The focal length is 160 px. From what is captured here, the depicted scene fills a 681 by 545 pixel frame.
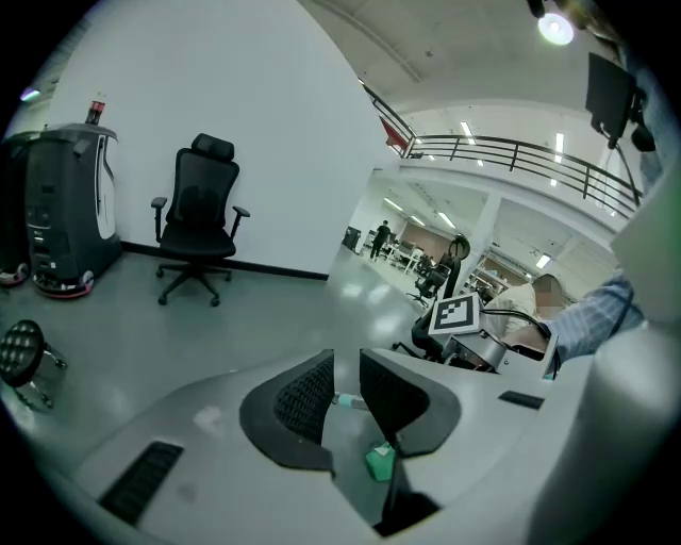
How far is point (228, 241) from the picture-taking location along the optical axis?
3.454 ft

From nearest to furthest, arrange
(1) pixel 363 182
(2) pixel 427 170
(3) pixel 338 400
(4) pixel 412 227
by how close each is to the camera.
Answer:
(3) pixel 338 400 → (1) pixel 363 182 → (2) pixel 427 170 → (4) pixel 412 227

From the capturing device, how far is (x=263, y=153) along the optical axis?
1121 mm

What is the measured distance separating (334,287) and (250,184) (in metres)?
1.592

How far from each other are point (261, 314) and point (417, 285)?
3475 mm

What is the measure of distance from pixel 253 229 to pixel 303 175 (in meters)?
0.723

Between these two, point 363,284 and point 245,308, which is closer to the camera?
point 245,308

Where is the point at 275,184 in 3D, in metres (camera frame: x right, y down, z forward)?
(-0.627, -0.816, 1.319)

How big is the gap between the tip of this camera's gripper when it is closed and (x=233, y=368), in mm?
993

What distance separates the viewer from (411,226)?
17.016 feet

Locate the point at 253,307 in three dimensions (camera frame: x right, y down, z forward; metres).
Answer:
(-0.739, 0.289, 1.222)

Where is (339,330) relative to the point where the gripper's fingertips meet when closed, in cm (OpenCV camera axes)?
(-3.3, 49.5, 135.0)

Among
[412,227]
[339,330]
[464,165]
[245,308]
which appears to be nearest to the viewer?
[245,308]

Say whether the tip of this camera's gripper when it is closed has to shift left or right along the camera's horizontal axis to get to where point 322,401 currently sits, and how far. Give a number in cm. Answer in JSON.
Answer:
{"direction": "left", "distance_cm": 2.1}

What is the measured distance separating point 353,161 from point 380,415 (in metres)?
1.978

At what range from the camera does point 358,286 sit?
263.4cm

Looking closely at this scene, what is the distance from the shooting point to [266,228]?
1500 millimetres

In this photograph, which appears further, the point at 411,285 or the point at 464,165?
the point at 411,285

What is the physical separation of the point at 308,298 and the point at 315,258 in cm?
55.0

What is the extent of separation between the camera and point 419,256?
199.06 inches

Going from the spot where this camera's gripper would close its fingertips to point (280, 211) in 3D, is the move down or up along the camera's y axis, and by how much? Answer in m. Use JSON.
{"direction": "up", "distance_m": 0.661}

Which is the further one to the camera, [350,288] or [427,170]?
[427,170]

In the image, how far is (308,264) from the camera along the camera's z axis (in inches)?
78.40

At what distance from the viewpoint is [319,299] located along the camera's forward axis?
5.877 feet

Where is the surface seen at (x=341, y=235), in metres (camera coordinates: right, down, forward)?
(-0.020, -0.468, 2.016)

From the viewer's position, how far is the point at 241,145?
39.04 inches

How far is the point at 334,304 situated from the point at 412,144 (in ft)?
14.563
